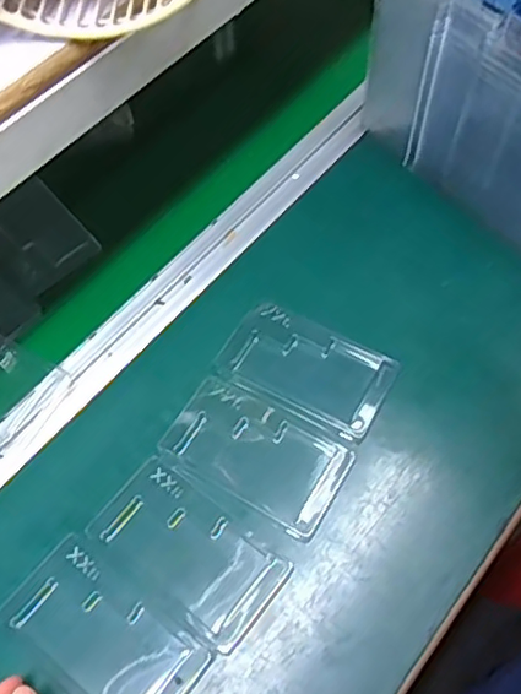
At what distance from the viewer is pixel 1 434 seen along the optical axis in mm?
514

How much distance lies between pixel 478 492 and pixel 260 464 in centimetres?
15.8

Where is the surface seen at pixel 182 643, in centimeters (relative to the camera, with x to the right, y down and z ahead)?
(-5.0, 19.0, 43.7)

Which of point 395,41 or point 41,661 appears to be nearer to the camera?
point 41,661

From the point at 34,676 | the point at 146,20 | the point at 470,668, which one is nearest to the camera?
the point at 146,20

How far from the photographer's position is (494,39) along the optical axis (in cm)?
50.2

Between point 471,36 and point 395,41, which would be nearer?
point 471,36

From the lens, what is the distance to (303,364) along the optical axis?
0.54 meters

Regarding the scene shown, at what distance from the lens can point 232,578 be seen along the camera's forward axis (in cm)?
45.7

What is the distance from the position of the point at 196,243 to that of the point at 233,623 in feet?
1.04

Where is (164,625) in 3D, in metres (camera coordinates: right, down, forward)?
(-0.062, 0.181, 0.442)

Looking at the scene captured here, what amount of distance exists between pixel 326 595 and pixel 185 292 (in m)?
0.28

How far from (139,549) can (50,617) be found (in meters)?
0.07

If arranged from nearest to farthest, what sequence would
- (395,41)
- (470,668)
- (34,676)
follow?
(34,676)
(470,668)
(395,41)

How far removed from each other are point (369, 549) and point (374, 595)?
0.097 ft

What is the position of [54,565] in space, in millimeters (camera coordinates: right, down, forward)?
(-137, 146, 454)

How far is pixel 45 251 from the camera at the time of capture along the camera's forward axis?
0.59 metres

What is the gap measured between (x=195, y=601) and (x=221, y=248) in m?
0.30

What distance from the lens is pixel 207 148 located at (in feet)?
2.77

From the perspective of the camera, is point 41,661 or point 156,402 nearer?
point 41,661

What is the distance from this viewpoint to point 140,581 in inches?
17.87

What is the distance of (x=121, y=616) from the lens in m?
0.44

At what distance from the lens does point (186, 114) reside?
0.83m
